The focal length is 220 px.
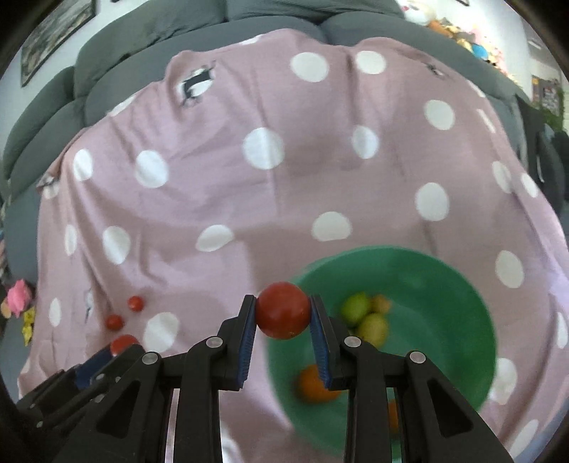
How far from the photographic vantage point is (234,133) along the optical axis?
12.25 inches

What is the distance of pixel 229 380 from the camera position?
63 mm

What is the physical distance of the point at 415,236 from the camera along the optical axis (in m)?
0.325

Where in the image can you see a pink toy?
(17, 292)

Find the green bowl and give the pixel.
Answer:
(462,285)

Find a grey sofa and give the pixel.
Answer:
(155, 58)

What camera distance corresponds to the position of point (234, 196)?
0.361 metres

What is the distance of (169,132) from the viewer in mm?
293

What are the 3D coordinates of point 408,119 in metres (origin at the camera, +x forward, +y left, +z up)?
(0.320, -0.239, 0.238)

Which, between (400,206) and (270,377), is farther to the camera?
(400,206)

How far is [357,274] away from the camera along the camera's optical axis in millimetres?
230

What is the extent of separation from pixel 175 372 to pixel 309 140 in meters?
0.368

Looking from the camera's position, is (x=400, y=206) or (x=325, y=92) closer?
(x=325, y=92)

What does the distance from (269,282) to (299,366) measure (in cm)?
11.6

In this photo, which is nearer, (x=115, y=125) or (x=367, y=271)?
(x=367, y=271)

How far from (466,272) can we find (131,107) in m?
0.651

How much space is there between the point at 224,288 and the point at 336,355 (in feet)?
0.828

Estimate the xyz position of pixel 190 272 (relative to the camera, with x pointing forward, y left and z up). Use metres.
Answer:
(0.323, 0.148, -0.046)

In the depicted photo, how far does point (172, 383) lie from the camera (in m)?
0.060

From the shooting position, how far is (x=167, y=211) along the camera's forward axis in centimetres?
35.0
